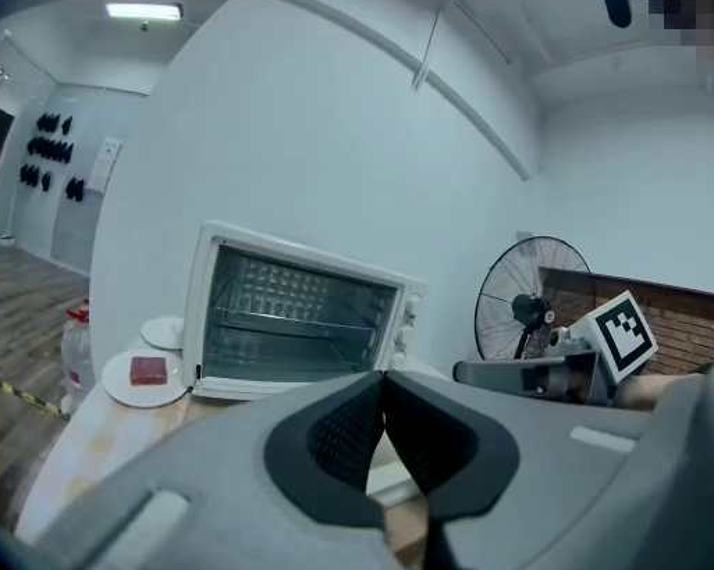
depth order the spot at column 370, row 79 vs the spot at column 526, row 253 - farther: The spot at column 526, row 253
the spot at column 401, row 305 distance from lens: 41.7 cm
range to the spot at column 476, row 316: 87.7 cm
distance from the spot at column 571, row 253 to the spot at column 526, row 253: 27.7 cm
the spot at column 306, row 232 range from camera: 79.0 cm
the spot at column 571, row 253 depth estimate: 77.8 cm
